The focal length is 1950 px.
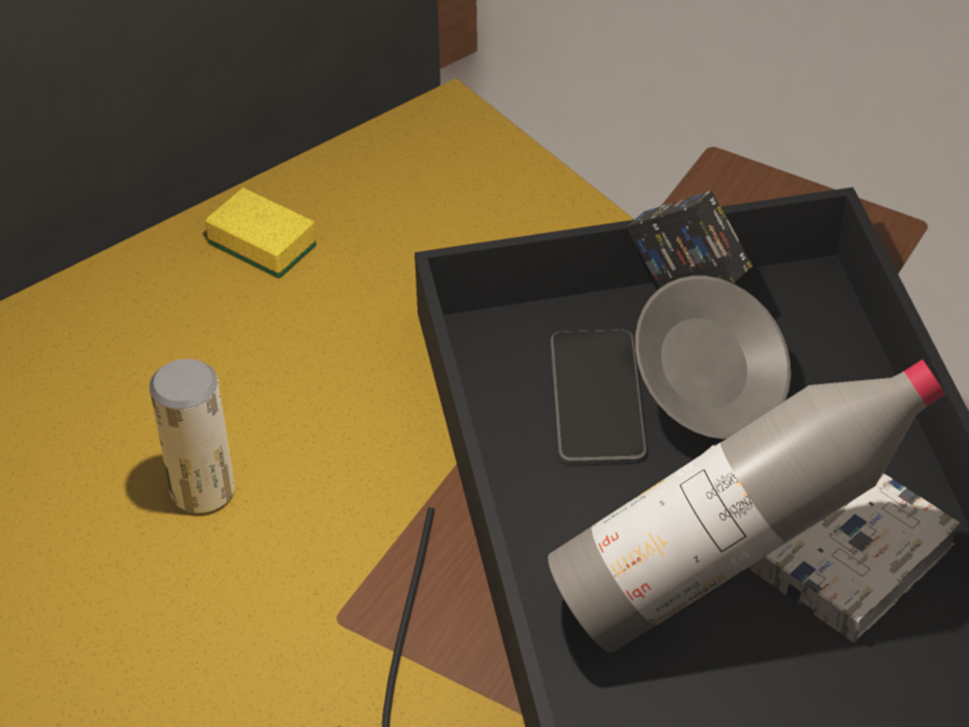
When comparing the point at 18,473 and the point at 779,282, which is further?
the point at 779,282

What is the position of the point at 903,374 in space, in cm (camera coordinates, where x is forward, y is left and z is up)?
(141.2, -30.4, -0.8)

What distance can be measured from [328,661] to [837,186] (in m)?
1.854

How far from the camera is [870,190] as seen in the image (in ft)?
10.242

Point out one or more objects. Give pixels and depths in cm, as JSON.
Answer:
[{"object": "can", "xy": [192, 434], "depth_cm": 151.7}, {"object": "phone", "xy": [597, 398], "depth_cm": 165.8}]

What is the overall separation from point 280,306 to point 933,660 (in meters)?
0.655

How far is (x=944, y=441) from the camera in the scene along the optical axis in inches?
62.67

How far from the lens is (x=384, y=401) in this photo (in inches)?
65.88

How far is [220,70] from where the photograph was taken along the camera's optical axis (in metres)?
1.834

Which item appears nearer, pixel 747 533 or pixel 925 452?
pixel 747 533

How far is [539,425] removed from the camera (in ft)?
5.406

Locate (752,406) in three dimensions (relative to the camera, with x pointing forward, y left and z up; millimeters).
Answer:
(1621, -223, -36)

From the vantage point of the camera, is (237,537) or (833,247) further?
(833,247)

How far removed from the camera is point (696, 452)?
162.5cm

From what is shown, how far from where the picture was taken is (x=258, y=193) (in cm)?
186.3

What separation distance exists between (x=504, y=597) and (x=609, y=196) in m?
1.743

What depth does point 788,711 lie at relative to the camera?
1.447 m

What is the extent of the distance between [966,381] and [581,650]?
1.494 meters
